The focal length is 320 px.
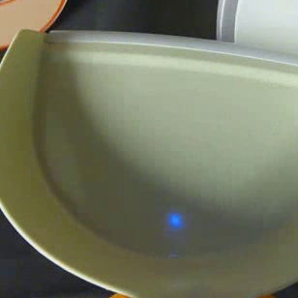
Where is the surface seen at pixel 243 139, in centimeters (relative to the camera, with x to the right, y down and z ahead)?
(4.8, -0.5, 15.4)

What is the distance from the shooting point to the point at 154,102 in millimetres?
157

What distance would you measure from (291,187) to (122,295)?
4.13 inches

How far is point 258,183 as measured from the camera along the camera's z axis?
0.152 m

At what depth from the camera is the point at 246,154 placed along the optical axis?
0.154 metres

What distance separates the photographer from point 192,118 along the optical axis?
156mm

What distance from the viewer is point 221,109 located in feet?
0.508

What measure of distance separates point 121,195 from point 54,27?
39.5 cm

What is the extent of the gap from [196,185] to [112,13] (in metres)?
0.402

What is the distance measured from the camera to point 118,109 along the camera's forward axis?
6.28 inches

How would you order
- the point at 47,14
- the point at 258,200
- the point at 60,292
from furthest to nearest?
the point at 60,292 → the point at 47,14 → the point at 258,200

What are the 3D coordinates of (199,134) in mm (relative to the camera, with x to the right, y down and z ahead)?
(26, -9, 156)

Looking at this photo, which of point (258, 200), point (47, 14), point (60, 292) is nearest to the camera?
point (258, 200)

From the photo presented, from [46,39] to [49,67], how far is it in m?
0.020

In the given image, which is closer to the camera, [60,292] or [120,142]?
[120,142]

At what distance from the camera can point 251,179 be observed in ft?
0.500

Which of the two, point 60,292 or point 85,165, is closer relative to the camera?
point 85,165

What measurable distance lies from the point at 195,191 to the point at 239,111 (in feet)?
0.171

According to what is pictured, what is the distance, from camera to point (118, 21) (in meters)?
0.463

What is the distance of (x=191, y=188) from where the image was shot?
0.155m

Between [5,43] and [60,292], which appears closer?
[5,43]

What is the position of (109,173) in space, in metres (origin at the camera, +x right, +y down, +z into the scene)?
(-0.021, 0.014, 0.158)

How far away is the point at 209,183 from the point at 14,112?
10.9cm
